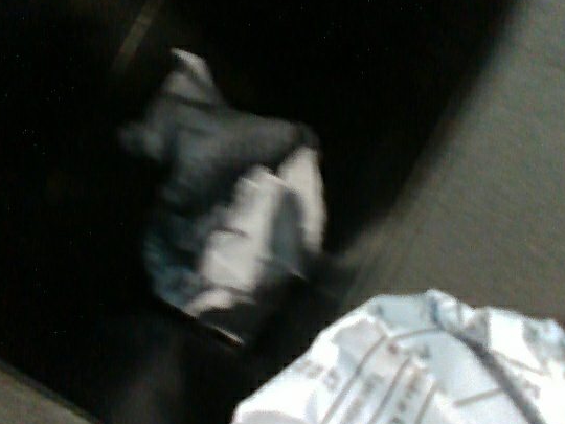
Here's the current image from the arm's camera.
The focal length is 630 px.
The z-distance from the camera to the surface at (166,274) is 182 mm.
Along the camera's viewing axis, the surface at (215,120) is 179 mm out.
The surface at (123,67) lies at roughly 227 mm from the camera.
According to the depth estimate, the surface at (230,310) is 174 mm from the camera.
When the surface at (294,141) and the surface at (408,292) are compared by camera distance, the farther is the surface at (408,292).
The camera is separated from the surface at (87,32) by 209 mm.
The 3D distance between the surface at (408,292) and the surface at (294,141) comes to 76 mm.
